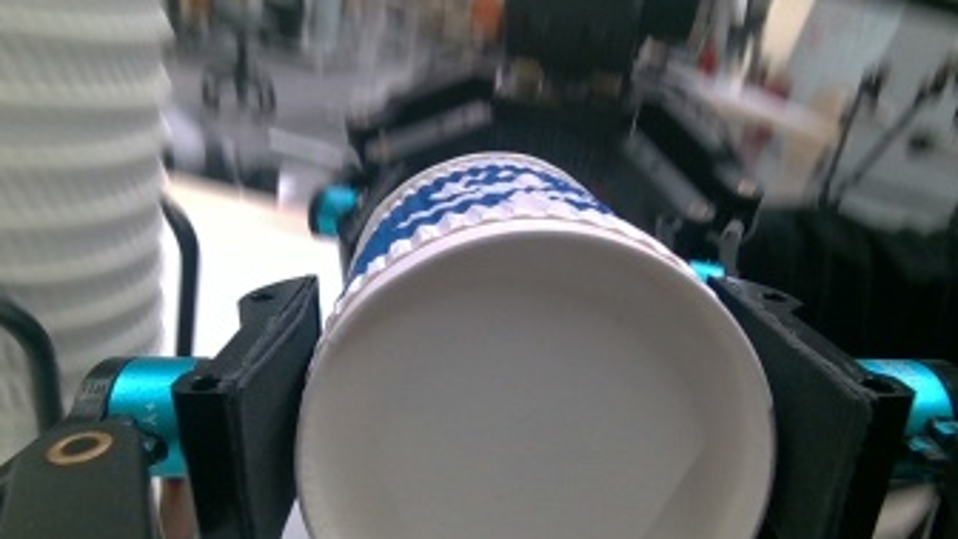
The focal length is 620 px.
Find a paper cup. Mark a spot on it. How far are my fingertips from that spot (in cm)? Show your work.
Where the fingertips would meet: pixel (509, 354), depth ≈ 11.4 cm
Paper cup: pixel (537, 449), depth ≈ 7.5 cm
Ahead = object depth - fingertip depth = 7.5 - 11.4 = -3.9 cm
Right of the fingertips ≈ 0.0 cm
Down from the fingertips ≈ 0.9 cm
Distance = √(ahead² + right² + down²) = √((-3.9)² + 0.0² + 0.9²) = 4.0 cm
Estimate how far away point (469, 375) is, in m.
0.074
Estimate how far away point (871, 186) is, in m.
2.441
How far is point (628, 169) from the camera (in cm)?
18.8
